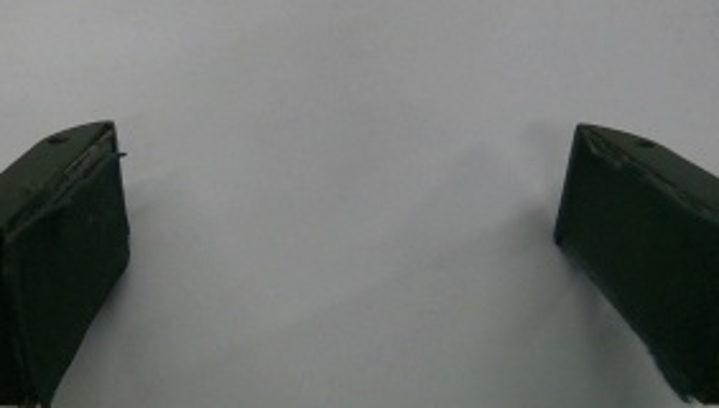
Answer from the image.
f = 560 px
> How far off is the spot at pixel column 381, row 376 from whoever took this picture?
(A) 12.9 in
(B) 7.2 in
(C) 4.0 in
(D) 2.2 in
C
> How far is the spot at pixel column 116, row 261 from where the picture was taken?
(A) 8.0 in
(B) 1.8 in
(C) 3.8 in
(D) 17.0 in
C
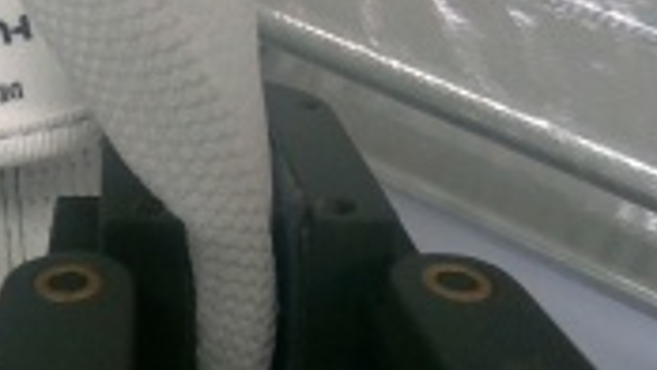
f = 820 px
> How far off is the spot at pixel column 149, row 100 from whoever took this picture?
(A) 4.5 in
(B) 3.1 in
B
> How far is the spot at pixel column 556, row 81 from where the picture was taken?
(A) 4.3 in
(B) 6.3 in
B
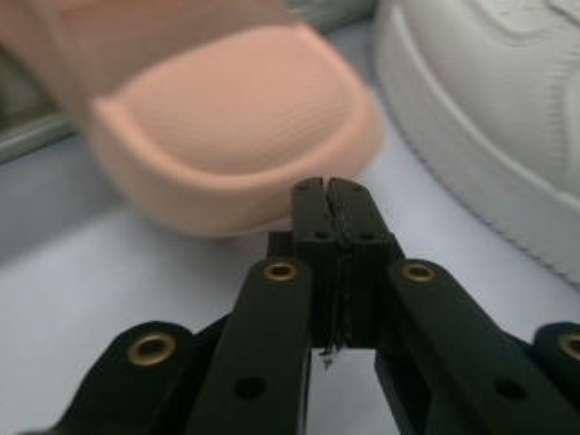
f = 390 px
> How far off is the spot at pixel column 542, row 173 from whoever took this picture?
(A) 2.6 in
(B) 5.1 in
B
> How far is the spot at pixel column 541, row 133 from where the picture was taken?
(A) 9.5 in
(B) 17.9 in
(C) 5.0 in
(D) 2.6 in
C
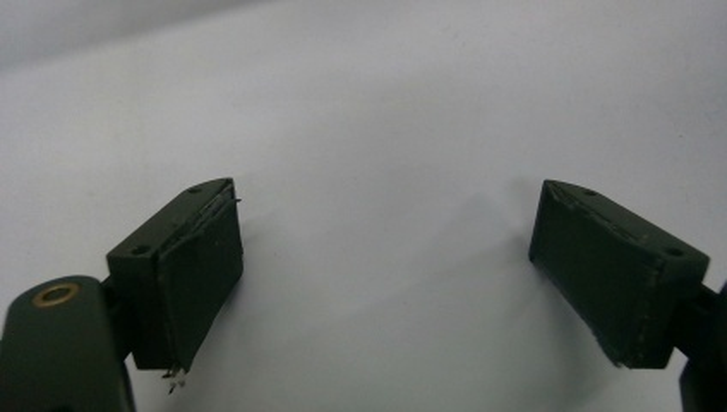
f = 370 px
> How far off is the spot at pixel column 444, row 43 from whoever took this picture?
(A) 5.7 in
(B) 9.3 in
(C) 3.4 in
A
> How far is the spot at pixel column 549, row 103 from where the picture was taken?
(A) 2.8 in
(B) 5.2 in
B
